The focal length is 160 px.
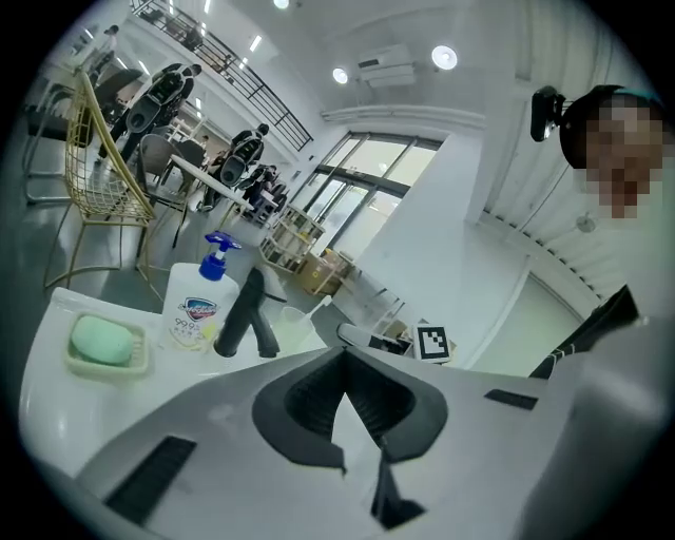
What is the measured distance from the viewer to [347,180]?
3924 mm

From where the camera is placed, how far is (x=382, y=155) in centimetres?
366.9

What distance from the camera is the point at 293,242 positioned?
2.306 m

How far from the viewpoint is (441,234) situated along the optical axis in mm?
2209

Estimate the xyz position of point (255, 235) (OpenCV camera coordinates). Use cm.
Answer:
(-167.7, -66.9, 291.6)

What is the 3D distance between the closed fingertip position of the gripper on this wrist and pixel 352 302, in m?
2.391

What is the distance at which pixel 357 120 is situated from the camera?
394.4cm

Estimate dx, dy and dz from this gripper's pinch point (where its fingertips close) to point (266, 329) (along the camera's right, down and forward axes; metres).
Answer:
(-0.107, 0.028, 0.086)

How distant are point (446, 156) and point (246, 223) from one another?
14.791 ft

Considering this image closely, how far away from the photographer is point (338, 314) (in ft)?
7.490

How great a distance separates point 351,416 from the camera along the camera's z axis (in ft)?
0.898

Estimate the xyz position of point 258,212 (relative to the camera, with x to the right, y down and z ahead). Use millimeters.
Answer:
(-2158, -1511, 3837)

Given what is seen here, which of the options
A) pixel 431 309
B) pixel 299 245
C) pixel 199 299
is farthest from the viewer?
pixel 299 245

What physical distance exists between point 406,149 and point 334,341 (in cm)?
448.2

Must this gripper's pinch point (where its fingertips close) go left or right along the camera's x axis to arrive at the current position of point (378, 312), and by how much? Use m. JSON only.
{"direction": "right", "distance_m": 0.535}

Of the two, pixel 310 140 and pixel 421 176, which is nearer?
pixel 421 176

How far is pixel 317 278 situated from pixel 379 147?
4197mm

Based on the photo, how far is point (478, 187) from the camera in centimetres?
141.8

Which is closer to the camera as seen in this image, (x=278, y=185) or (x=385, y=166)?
(x=385, y=166)

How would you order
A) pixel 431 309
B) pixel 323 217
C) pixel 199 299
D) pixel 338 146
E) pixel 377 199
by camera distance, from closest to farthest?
1. pixel 199 299
2. pixel 431 309
3. pixel 377 199
4. pixel 323 217
5. pixel 338 146

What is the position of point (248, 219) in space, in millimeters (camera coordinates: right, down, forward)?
(-2359, -1272, 3672)

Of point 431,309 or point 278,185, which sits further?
point 278,185

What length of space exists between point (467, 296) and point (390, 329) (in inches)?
46.72

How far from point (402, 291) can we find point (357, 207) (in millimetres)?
2192

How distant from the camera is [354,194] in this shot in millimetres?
3703

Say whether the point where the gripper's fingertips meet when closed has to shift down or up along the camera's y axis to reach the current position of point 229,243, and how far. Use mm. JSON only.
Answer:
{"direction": "up", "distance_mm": 84}

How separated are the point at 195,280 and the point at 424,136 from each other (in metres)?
4.991
